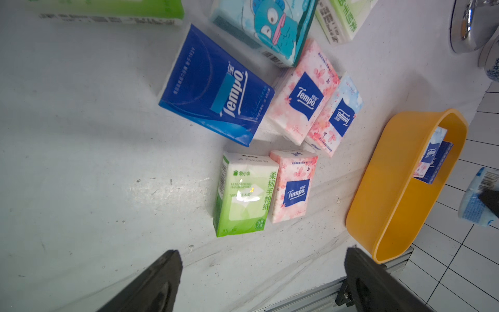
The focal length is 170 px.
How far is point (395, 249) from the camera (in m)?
0.315
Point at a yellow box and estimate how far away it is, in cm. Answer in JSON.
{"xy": [394, 200], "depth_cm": 23.3}
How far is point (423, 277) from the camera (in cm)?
56.4
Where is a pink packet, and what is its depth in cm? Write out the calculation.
Pixel: (305, 85)
Edges: (279, 75), (325, 105)
Size in the image = √((325 − 279)² + (105 − 75)²) = 55 px
Physical size ≈ 5.1 cm
Distance from the camera = focal length × physical size ÷ size in the image = 170 × 5.1 ÷ 55 = 15.8 cm
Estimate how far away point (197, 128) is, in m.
0.152
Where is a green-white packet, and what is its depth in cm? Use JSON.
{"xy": [248, 174], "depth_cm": 15.6}
